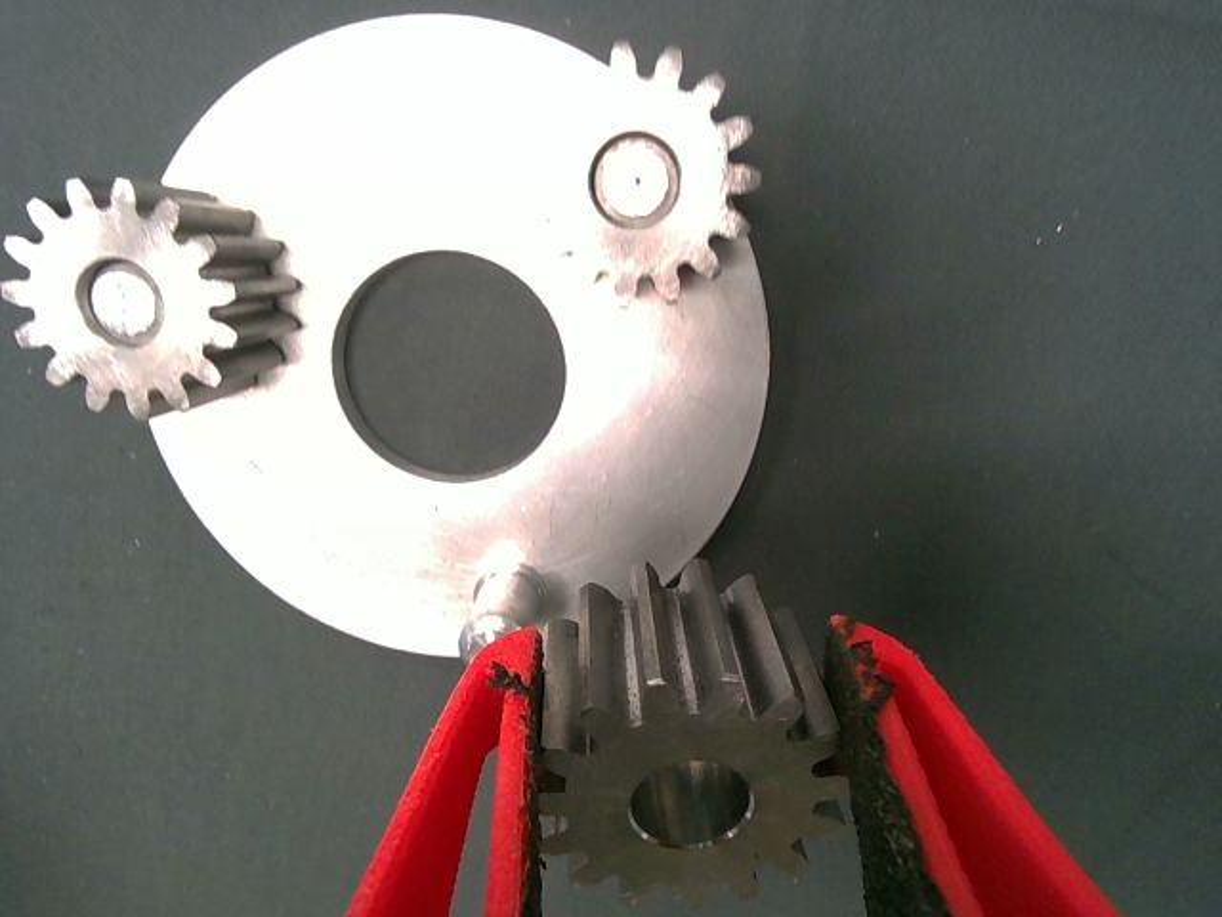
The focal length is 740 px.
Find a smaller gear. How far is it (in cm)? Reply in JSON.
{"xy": [663, 176], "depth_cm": 12.4}
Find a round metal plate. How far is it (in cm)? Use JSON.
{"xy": [405, 134], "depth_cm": 14.5}
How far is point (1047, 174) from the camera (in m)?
0.152
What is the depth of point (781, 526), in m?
0.172
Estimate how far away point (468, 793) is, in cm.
7.6
